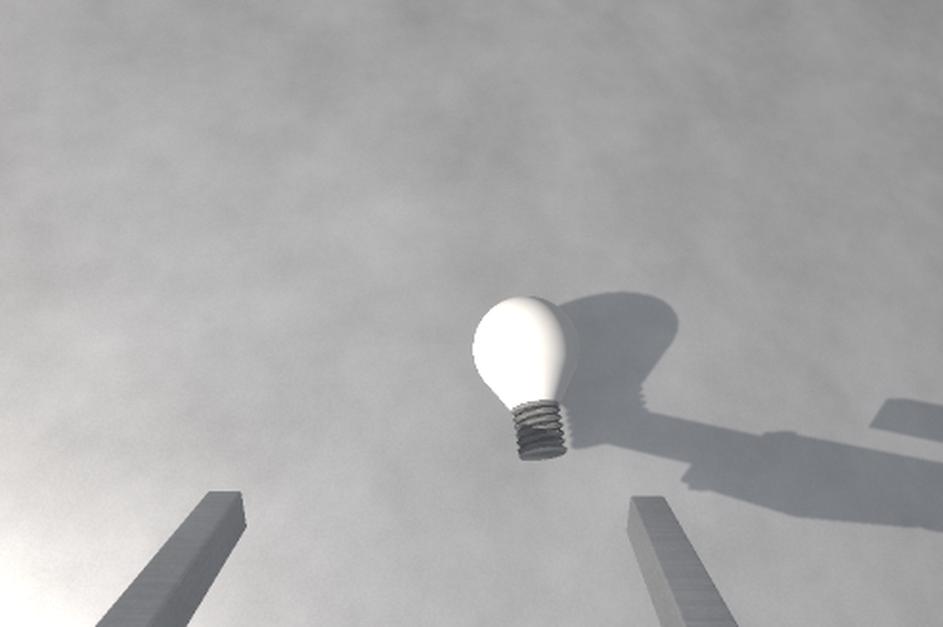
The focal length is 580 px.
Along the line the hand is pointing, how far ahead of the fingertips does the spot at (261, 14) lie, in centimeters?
20.8 centimeters
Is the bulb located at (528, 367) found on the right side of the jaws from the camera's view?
yep
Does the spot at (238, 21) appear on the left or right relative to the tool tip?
left
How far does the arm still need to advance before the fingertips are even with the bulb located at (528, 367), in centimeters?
6.8 centimeters
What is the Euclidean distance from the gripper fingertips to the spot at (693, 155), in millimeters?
230 millimeters
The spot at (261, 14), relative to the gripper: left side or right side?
left
